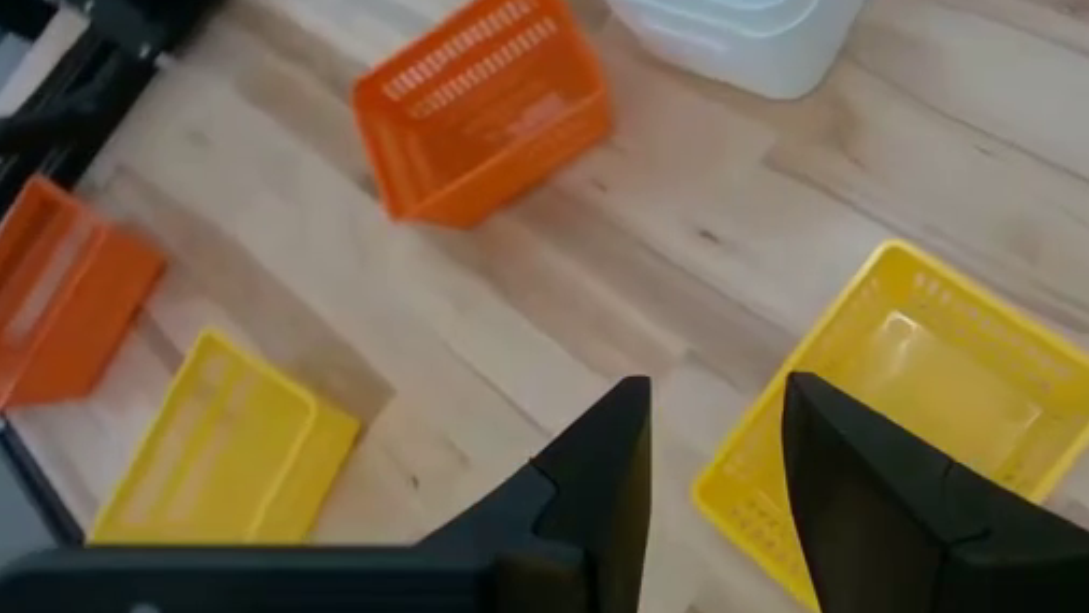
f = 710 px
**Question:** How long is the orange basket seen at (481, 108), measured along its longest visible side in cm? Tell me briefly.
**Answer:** Maybe 16.2 centimetres.

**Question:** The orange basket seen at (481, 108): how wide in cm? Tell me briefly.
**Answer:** It measures about 11.0 centimetres.

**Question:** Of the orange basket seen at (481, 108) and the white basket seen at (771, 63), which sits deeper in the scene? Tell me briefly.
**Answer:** The farther one is the orange basket.

